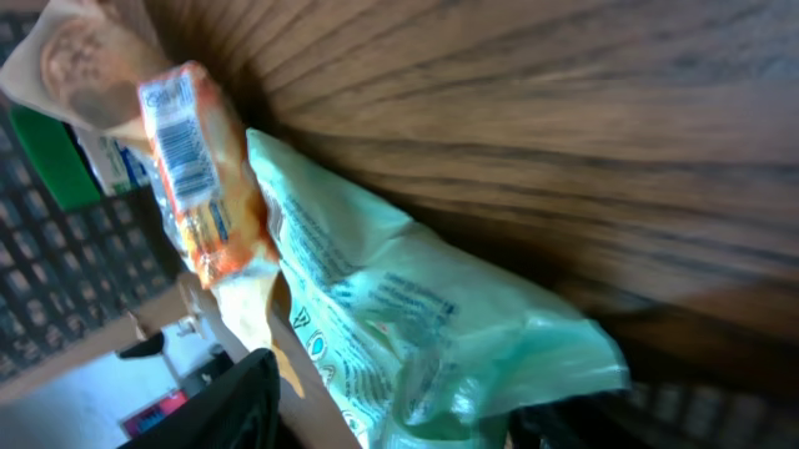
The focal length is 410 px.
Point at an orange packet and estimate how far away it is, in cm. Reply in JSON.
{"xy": [192, 126], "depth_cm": 13.2}
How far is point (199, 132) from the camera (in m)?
0.132
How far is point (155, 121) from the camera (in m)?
0.132
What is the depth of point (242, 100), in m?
0.169
